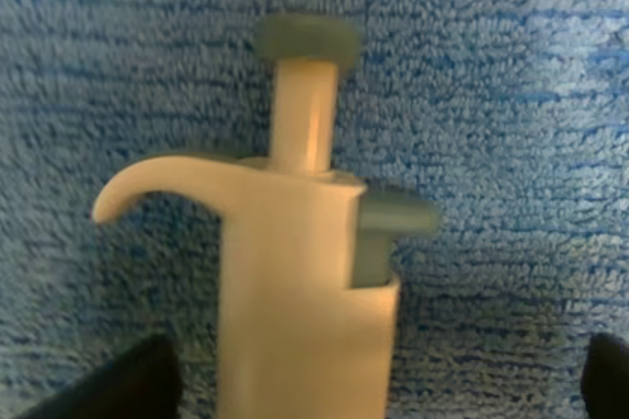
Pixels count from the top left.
Depth-wise, along the approach, the blue cloth located at x=545, y=137 lies in front of the fingers by 2.4 cm.
Judging by eye, the pipette located at x=303, y=305 is 8.2 cm from the camera.
To be in line with the blue cloth located at x=545, y=137, the fingertips should slide 3.4 cm to the right.
From the hand camera's perspective, the blue cloth located at x=545, y=137 is offset from the gripper centerline by 3.9 cm up.
The off-center distance of the pipette located at x=303, y=305 from the gripper centerline is 1.1 cm to the left.
According to the wrist camera, the pipette located at x=303, y=305 sits relative to the claw's center line at 2.0 cm up.
